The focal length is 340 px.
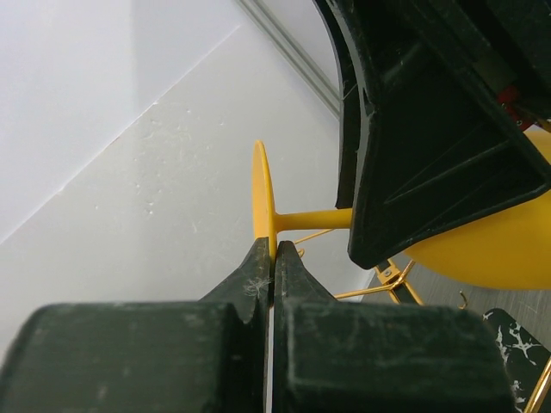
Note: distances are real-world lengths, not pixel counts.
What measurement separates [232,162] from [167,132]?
13.0cm

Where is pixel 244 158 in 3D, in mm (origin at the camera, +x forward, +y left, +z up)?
(663, 61, 97)

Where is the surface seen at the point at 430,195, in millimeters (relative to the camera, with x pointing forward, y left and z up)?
(127, -59, 5)

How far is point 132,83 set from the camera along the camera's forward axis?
572 millimetres

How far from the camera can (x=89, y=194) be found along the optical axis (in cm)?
52.7

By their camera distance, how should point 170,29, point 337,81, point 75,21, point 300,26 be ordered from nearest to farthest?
1. point 75,21
2. point 170,29
3. point 300,26
4. point 337,81

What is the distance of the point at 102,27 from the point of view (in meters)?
0.557

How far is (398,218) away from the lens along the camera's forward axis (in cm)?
13.6

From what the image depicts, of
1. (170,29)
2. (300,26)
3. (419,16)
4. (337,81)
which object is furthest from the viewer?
(337,81)

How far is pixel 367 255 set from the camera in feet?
0.487

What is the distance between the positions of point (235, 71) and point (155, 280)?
0.424 m

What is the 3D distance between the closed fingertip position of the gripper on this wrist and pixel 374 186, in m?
0.052

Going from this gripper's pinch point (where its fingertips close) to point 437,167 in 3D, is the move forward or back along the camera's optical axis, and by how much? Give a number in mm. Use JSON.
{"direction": "back", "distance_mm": 30}

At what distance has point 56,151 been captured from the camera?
510 millimetres

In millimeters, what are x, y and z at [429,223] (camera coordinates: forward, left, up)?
(135, -62, -6)

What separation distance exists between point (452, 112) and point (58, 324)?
0.384 feet

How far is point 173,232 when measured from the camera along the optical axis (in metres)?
0.583

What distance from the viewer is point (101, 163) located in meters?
0.538

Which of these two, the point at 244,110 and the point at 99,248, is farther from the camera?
the point at 244,110

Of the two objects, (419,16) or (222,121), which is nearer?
(419,16)

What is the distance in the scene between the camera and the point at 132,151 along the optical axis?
563mm

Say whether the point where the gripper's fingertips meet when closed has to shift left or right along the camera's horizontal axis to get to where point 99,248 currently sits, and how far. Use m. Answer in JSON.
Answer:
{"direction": "left", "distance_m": 0.274}

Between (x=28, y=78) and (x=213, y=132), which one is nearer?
(x=28, y=78)

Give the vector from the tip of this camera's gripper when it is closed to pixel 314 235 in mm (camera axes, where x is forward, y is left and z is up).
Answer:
(574, -85, -41)

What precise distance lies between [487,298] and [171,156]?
572 mm

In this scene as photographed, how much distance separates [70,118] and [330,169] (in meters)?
0.509

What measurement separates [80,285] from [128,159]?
21.1cm
